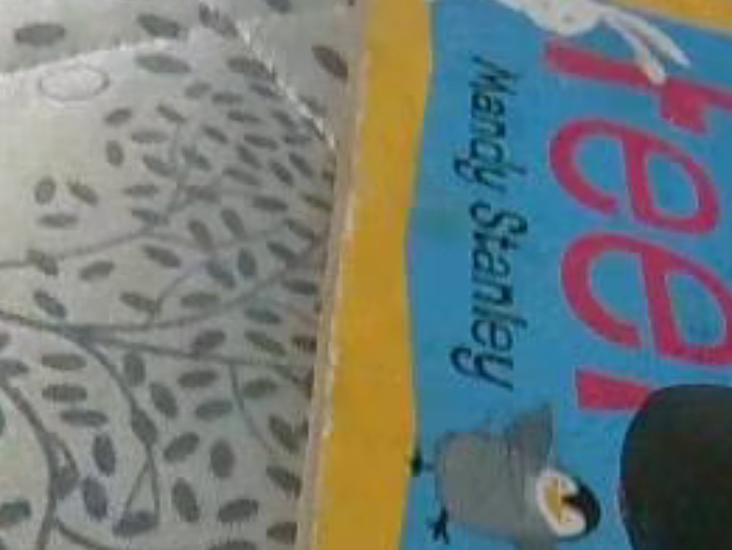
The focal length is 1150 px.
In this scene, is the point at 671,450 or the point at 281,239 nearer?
the point at 671,450

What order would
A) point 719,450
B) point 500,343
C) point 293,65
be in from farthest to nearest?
point 293,65 > point 500,343 > point 719,450

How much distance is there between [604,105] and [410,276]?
60mm

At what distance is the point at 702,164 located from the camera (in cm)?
19.0

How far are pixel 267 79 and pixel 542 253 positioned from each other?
5.5 centimetres

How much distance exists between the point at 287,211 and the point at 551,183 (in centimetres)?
4.0

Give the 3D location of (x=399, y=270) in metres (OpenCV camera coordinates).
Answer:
(0.004, 0.000, 0.152)

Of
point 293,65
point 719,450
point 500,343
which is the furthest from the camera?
point 293,65

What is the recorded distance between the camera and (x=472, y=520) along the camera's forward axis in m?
0.127

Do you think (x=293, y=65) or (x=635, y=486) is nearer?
(x=635, y=486)

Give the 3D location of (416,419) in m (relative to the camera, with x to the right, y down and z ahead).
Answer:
(0.006, 0.017, 0.135)

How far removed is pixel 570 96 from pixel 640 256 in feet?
0.117

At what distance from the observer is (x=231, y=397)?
140 mm

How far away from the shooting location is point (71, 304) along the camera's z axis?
144mm

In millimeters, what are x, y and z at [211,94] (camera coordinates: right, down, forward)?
(-25, -29, 180)

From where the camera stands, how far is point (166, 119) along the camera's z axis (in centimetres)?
17.3

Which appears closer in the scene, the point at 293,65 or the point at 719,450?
the point at 719,450

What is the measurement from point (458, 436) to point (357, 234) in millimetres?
34

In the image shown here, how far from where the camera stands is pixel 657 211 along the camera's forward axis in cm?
17.8

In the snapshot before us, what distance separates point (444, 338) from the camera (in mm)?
146

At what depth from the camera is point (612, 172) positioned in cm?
18.2

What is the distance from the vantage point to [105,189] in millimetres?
160

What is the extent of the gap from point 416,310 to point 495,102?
0.169 ft
